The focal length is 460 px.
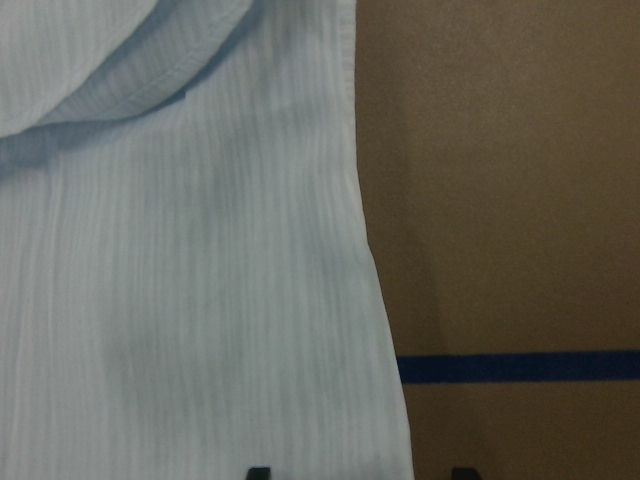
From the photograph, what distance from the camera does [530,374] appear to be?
0.521 ft

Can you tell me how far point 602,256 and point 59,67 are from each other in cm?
22.4

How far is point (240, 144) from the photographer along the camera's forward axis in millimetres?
181

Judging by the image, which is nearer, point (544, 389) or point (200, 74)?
point (544, 389)

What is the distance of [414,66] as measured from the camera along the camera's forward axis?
7.10 inches

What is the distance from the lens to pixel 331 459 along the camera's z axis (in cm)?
15.6

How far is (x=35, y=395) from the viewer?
183 mm

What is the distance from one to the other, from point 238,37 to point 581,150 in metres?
0.14

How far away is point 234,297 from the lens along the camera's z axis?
0.572 ft

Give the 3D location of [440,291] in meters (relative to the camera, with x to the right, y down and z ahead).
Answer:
(0.043, 0.019, 0.167)

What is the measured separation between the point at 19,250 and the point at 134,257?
0.180 ft

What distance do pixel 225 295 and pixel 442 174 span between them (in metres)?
0.09

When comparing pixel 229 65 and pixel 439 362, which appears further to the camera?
pixel 229 65

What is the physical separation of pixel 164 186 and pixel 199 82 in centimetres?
4.5

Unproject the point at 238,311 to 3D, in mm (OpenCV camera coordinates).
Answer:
(-31, 27, 173)

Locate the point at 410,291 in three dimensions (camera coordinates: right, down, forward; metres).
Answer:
(0.033, 0.019, 0.169)

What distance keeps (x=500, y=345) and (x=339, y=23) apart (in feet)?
0.43

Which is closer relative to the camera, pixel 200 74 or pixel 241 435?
pixel 241 435

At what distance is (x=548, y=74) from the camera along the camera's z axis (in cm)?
17.2

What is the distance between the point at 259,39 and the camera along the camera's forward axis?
18.1 centimetres

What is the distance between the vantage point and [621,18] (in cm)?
17.1
